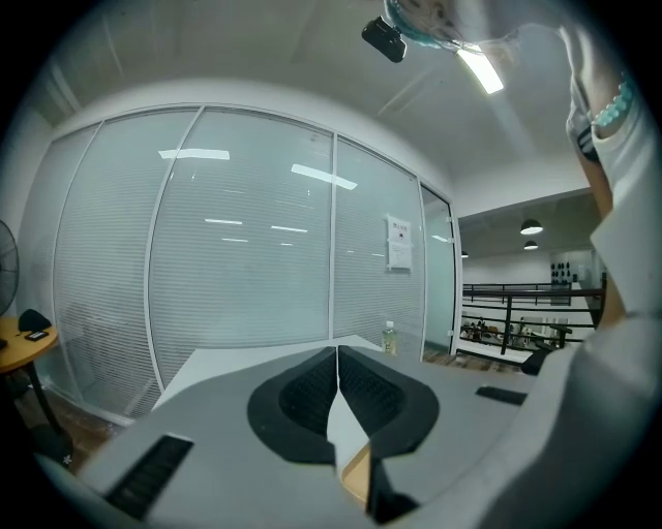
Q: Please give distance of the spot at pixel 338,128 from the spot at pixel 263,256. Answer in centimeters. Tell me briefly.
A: Approximately 123.6 cm.
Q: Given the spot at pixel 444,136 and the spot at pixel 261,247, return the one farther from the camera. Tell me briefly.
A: It would be the spot at pixel 444,136.
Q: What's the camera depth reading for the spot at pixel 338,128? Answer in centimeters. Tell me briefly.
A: 108.6 cm, roughly.
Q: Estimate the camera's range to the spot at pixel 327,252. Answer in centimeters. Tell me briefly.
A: Approximately 99.4 cm.
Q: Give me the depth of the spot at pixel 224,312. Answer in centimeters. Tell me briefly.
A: About 71.4 cm from the camera.
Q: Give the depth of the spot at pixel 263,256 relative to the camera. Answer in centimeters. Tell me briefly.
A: 82.5 cm, roughly.
